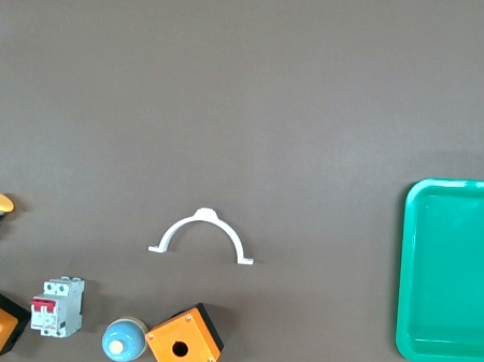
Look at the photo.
[request] Can I get the width of the breaker at pixel (55, 308) in cm?
[reply] 6.7 cm
[request] Next, the distance between the breaker at pixel (55, 308) and the white curved clip at pixel (203, 214). I need it in cm.
[reply] 23.4 cm
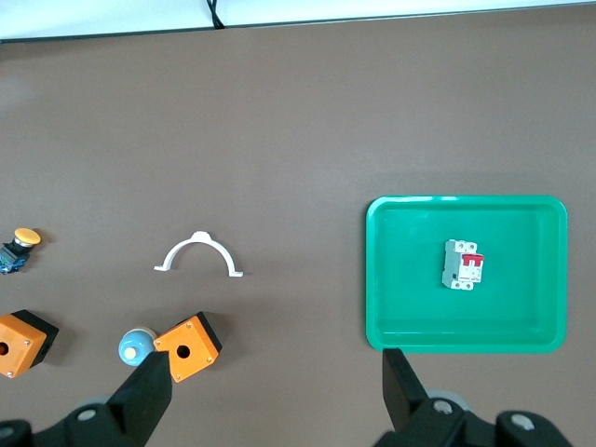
[request] Can I get the width of the green tray in cm?
[reply] 32.5 cm
[request] Next, the distance between the white curved clip at pixel (201, 237) and the green tray at pixel (512, 312). I need it in cm.
[reply] 55.0 cm
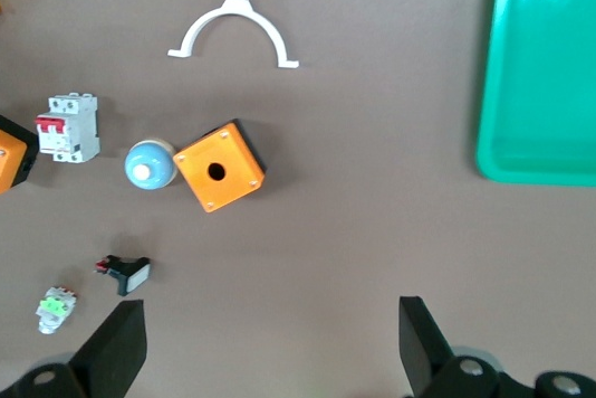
[request] Next, the distance between the green tray at pixel (569, 106) and the breaker at pixel (68, 126). I need it in cm.
[reply] 57.5 cm
